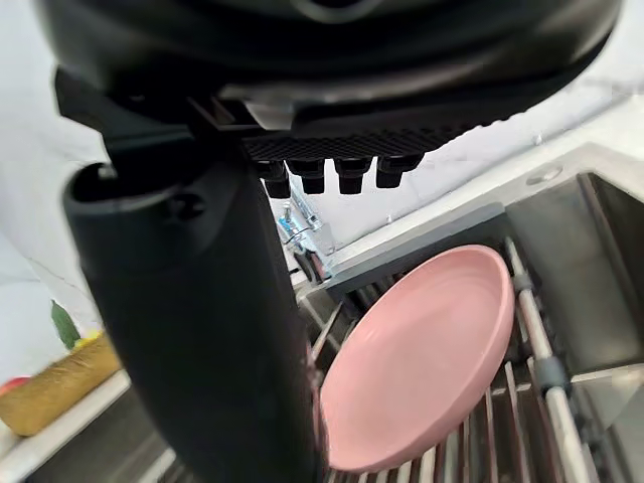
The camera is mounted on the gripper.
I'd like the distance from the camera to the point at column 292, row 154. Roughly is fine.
3 inches.

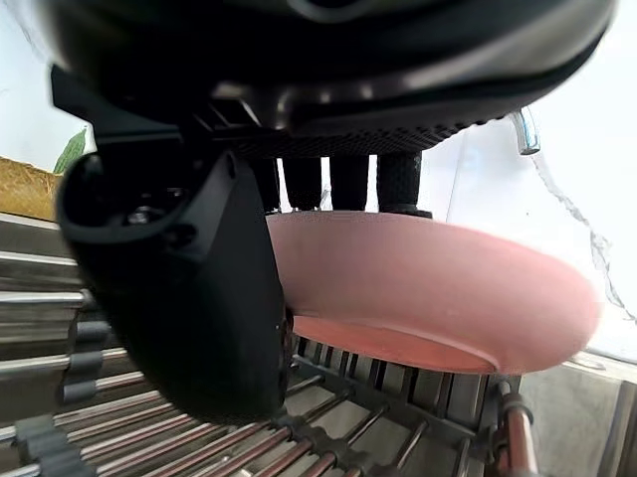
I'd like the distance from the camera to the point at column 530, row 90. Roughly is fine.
2 inches.

